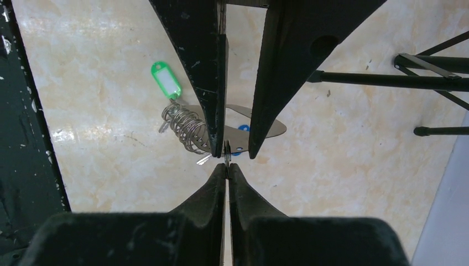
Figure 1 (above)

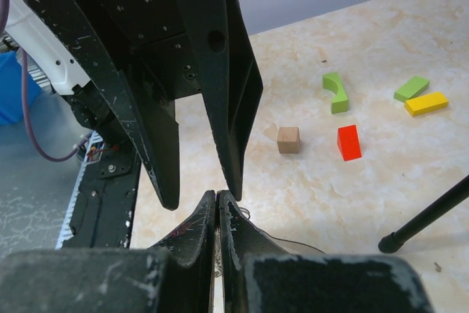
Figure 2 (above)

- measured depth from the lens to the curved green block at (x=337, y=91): 18.9 inches
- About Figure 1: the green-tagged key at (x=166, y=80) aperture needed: 0.9 inches
